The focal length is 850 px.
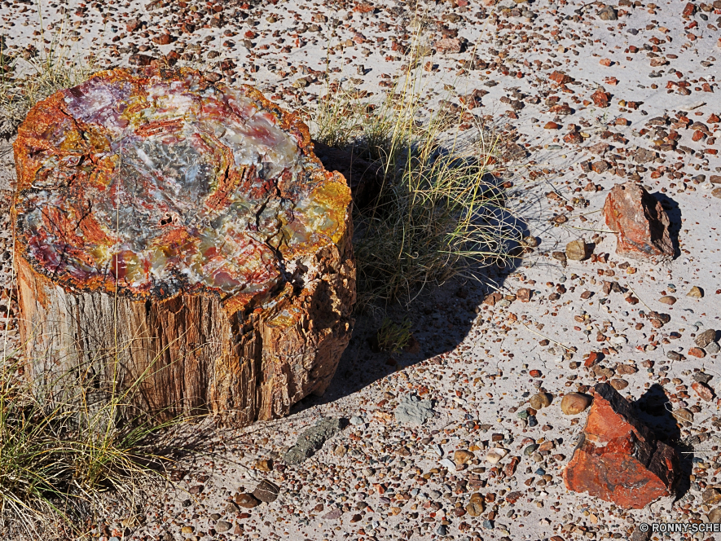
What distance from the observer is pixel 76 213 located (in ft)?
9.11

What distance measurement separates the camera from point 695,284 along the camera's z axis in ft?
12.0

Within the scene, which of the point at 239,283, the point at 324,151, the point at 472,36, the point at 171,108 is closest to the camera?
the point at 239,283

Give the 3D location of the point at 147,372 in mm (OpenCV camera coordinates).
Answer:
(-712, 342, 2836)

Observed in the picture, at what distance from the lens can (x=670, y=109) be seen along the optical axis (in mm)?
4527

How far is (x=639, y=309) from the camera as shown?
357 centimetres

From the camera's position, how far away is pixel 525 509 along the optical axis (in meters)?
2.87

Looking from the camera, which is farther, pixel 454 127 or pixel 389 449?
pixel 454 127

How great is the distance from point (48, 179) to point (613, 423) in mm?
2078

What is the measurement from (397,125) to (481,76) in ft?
3.54

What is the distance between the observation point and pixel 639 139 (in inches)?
171

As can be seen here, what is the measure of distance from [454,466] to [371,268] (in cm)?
96

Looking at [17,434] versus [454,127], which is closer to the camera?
[17,434]

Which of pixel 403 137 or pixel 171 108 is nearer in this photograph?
pixel 171 108

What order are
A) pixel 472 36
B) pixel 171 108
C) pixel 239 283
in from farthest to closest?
1. pixel 472 36
2. pixel 171 108
3. pixel 239 283

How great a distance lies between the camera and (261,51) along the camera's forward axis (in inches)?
192

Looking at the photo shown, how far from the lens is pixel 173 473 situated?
2.95 metres

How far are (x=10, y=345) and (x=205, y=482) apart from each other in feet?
3.27

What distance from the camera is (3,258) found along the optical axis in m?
3.63

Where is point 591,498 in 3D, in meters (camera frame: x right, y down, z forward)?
(0.79, 0.78, 2.89)

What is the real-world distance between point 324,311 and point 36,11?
10.9 ft

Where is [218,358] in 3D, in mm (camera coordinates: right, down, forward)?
(-471, 291, 2817)

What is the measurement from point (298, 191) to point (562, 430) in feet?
4.27
